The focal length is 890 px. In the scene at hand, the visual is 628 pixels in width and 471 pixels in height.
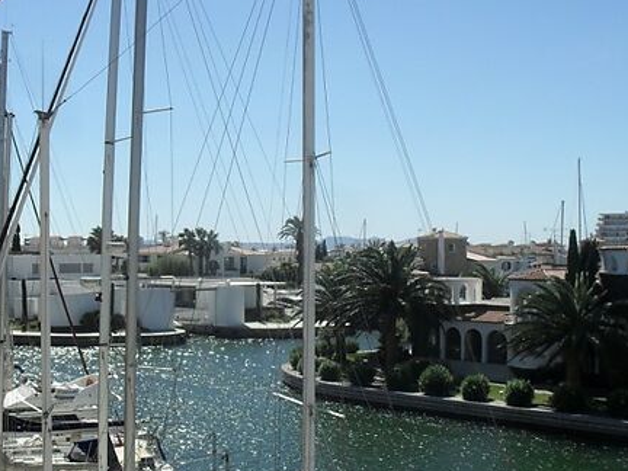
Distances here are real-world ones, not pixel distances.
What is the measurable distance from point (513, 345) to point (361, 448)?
8905 mm

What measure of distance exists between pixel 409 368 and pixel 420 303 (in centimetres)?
331

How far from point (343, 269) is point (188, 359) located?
1497 centimetres

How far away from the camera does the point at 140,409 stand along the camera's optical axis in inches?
1210

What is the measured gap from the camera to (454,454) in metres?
27.4

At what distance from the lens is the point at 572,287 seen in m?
33.8

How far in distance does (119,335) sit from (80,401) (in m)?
22.7

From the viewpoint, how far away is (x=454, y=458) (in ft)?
88.1

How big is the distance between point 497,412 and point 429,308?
7.75 meters

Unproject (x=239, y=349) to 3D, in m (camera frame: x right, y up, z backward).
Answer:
(-4.83, -7.36, -56.93)

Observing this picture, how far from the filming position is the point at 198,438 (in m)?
29.1

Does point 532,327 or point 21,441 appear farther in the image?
point 532,327

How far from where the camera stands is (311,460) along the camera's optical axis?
968 centimetres

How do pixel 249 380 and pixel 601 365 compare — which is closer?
pixel 601 365

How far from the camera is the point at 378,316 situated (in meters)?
38.2

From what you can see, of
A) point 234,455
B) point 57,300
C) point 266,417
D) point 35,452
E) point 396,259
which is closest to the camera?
point 35,452

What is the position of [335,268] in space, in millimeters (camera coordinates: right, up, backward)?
(977, -1535, -41617)

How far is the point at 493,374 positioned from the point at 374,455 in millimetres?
12915

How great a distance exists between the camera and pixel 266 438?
94.5 feet

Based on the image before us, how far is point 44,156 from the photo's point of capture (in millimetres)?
9756

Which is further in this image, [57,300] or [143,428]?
[57,300]

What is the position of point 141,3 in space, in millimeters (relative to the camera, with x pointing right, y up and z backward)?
(-2513, 3379, -12923)

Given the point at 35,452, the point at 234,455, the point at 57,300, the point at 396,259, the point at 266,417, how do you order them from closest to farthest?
the point at 35,452 < the point at 234,455 < the point at 266,417 < the point at 396,259 < the point at 57,300
